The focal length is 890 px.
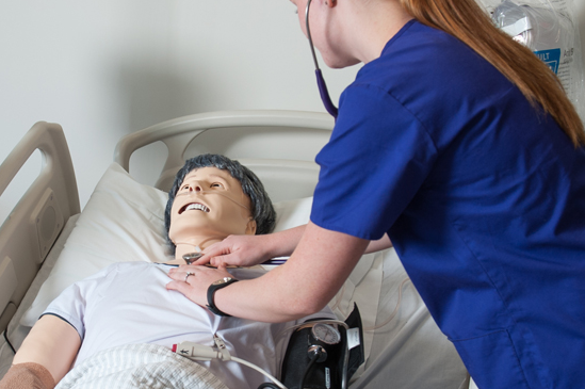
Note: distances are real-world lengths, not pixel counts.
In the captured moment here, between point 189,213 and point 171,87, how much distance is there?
747 millimetres

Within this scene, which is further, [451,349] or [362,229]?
[451,349]

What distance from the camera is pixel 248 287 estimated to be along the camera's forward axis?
1.49m

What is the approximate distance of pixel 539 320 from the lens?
1.38 metres

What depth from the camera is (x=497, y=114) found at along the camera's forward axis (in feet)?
4.32

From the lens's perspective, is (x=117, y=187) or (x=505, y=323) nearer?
(x=505, y=323)

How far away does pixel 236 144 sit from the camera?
8.89 ft

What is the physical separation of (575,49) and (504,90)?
1.23m

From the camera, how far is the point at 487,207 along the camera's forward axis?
1343 millimetres

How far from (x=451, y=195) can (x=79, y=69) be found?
5.46ft

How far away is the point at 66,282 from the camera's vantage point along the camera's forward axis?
2160 millimetres

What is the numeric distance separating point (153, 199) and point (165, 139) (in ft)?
1.07

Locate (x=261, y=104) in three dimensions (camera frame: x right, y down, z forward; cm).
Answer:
(-9, -26, 268)

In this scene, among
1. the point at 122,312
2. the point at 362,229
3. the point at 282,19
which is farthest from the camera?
the point at 282,19

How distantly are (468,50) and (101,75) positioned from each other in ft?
5.25

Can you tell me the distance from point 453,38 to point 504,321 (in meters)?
0.42

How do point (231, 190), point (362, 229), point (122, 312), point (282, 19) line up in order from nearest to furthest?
point (362, 229) → point (122, 312) → point (231, 190) → point (282, 19)

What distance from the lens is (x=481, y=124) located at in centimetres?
131

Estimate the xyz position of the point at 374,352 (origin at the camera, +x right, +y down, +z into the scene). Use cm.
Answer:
(18, 35, 201)

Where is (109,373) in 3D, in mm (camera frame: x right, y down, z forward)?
(-316, 310, 1511)

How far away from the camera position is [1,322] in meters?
2.16

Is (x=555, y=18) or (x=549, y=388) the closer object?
(x=549, y=388)

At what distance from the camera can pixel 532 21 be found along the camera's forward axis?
2.33m
